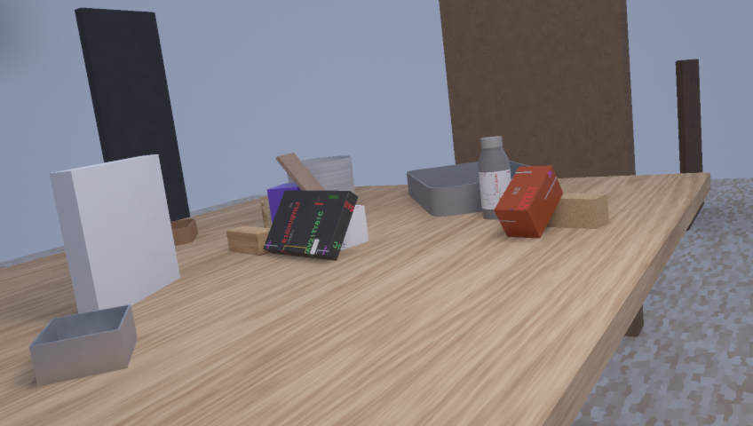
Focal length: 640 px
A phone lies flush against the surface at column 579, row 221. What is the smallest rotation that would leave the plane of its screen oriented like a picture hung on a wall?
~0 degrees
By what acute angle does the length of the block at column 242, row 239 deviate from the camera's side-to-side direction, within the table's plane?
~46 degrees
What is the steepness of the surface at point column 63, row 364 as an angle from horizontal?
~90 degrees
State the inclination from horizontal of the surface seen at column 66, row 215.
~90 degrees
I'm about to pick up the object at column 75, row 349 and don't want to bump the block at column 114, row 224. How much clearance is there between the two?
~7.3 centimeters
